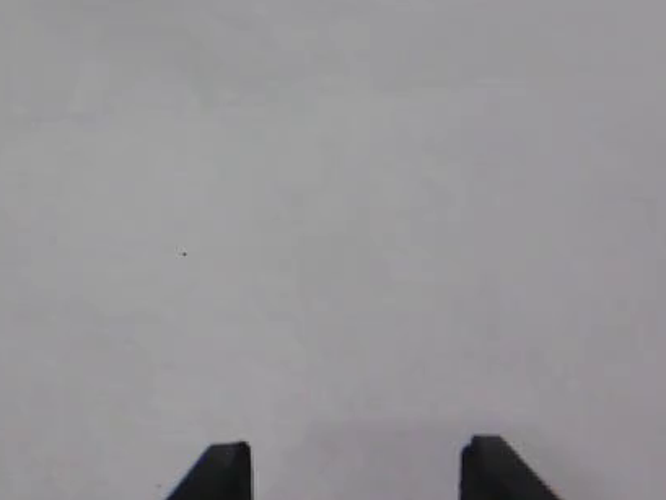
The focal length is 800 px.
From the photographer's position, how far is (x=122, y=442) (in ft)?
0.541

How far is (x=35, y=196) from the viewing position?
0.618 ft

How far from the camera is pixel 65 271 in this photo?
0.180 metres

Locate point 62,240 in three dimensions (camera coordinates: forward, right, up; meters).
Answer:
(0.182, -0.061, 0.002)

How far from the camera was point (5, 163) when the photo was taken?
19.5 cm

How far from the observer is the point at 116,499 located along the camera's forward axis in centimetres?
16.3

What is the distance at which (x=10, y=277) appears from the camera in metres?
0.188

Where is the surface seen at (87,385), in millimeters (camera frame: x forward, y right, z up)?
(172, -52, -29)

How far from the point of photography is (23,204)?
0.623 feet

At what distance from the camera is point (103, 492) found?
165mm

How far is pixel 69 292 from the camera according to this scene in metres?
0.179
